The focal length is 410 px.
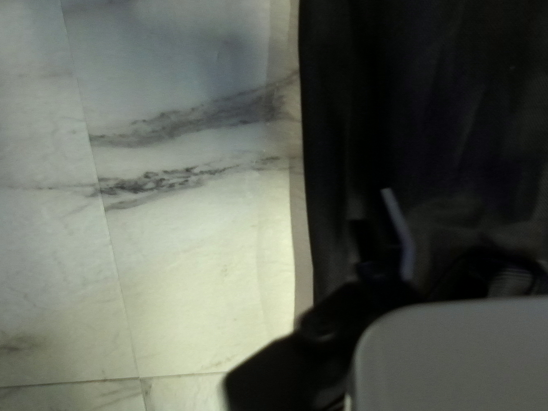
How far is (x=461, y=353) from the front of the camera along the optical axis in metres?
0.065

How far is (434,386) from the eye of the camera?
6.2 centimetres

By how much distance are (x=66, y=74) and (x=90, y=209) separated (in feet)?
0.164

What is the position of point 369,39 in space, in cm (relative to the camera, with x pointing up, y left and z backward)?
(5.6, -3.2, -13.8)

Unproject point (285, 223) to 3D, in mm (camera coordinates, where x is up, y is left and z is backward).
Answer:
(-8, -5, -171)

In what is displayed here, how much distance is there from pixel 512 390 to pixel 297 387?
1.68 inches

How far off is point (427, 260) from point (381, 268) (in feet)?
0.248

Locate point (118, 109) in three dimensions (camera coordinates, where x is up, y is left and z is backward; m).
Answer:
(0.033, 0.054, -0.148)

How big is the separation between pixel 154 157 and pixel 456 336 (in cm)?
12.2

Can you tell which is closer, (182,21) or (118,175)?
(182,21)

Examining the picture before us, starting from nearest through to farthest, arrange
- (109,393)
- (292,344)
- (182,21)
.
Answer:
(292,344) < (182,21) < (109,393)

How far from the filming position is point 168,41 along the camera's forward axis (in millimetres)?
140

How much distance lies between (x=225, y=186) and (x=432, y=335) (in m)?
0.108

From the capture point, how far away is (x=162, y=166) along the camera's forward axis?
15.8cm

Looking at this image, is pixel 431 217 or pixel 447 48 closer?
pixel 447 48

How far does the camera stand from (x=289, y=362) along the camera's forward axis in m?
0.091

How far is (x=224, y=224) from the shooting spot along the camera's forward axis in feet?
0.555

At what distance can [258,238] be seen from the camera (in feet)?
0.567

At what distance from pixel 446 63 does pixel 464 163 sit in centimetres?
3.9

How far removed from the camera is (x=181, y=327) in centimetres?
18.9

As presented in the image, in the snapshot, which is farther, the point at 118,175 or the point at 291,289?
the point at 291,289

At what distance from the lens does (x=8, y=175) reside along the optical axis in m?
0.156

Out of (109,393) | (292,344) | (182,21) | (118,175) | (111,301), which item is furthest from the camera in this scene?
(109,393)
